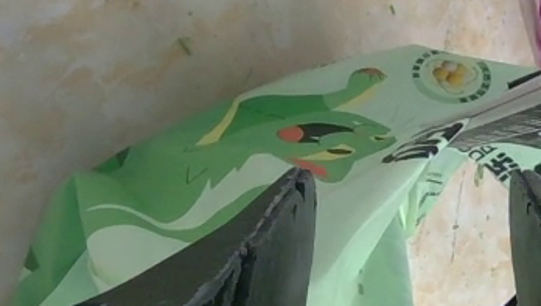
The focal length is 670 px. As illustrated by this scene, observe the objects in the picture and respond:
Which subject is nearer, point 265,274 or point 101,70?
point 265,274

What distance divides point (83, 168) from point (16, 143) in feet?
0.094

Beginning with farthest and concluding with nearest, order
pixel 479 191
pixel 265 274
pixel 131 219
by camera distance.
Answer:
pixel 479 191
pixel 131 219
pixel 265 274

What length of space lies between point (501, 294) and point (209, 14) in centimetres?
32.3

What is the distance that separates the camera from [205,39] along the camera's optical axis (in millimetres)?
341

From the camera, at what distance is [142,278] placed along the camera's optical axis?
3.75 inches

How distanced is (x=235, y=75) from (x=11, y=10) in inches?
4.22

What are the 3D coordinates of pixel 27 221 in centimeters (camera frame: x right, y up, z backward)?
(-9.4, -2.6, -29.6)

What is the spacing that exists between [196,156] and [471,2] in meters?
0.286

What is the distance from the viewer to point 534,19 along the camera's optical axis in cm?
52.9

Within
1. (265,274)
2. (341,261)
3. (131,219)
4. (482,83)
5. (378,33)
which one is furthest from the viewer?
(378,33)

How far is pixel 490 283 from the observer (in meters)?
0.501

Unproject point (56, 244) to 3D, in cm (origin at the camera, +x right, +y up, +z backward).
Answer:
(-7.6, -3.3, -27.0)

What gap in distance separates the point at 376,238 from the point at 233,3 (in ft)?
0.614

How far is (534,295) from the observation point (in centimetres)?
11.1

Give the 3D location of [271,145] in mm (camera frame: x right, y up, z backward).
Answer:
(1, 3, -274)

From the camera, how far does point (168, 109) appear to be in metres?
0.331

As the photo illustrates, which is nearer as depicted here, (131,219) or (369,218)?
(369,218)

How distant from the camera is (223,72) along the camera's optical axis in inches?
13.68

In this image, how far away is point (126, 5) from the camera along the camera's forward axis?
315mm

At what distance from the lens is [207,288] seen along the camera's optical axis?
0.087 m

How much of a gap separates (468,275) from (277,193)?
0.391 meters

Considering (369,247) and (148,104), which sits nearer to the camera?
(369,247)
